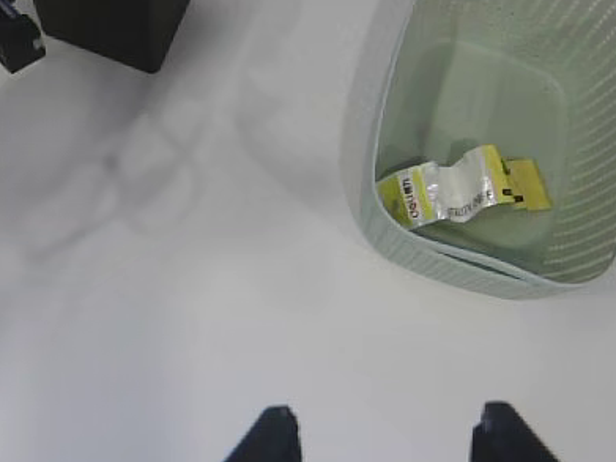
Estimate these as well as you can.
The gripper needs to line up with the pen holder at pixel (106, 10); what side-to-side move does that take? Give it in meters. 0.148 meters to the left, approximately.
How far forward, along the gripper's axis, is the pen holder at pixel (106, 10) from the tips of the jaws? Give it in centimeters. About 36.1 centimeters along the axis.
